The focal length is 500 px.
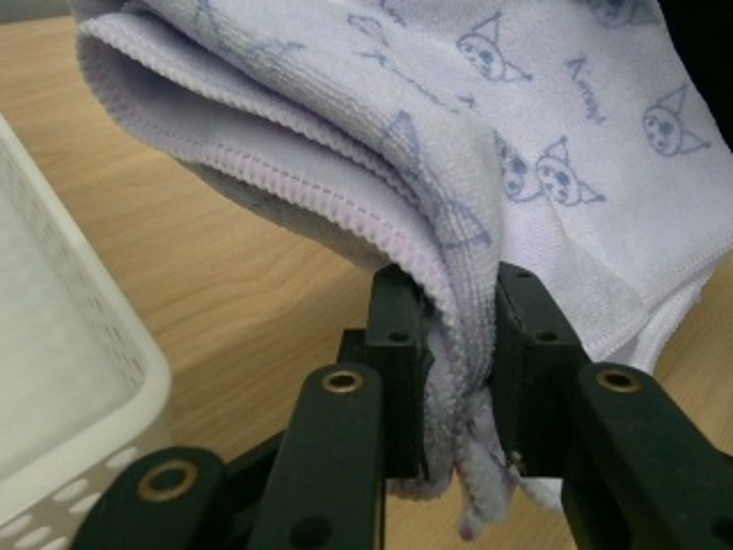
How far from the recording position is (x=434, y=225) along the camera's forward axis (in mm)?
95

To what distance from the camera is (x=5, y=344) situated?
0.237 metres

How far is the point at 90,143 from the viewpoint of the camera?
0.340 meters

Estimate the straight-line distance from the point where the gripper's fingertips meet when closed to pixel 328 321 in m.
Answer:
0.161

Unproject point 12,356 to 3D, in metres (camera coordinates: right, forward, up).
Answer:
(-0.159, 0.234, -0.037)

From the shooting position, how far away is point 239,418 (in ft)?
0.747

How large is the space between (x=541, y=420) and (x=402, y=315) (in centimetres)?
2.8

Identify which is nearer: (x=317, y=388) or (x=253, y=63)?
(x=317, y=388)

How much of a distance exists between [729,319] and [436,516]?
0.766 feet

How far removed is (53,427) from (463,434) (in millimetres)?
193

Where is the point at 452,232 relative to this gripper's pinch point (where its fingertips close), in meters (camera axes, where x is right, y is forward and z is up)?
(-0.002, -0.018, 0.014)

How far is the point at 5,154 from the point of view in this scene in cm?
22.2

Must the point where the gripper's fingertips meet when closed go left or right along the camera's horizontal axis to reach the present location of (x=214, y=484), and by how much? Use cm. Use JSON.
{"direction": "left", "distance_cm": 3.5}

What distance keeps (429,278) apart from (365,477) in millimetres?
46

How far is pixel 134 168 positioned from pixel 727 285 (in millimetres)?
402

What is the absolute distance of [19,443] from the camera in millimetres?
209

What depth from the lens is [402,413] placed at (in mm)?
77

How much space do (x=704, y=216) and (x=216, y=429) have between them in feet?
0.705

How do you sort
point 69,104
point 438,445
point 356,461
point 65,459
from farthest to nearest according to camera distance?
1. point 69,104
2. point 65,459
3. point 438,445
4. point 356,461

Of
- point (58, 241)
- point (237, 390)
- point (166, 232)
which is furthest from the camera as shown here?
point (166, 232)

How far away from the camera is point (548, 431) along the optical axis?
7.9 cm

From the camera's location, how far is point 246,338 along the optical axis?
25.5 cm

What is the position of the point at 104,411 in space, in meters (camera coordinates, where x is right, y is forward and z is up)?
(-0.113, 0.220, -0.059)

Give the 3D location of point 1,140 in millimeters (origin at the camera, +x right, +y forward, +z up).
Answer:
(-152, 216, 56)

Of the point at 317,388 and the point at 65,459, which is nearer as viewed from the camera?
the point at 317,388

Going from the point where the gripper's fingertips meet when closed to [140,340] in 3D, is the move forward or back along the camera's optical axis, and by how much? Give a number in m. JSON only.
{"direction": "forward", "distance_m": 0.043}

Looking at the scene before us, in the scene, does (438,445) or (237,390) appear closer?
(438,445)
